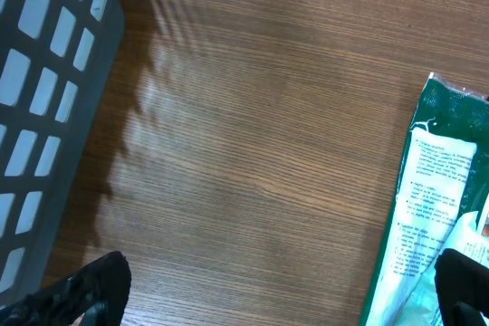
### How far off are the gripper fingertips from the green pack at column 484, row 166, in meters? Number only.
0.213

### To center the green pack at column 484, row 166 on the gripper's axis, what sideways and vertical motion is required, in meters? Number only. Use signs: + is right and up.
0.161, -0.030

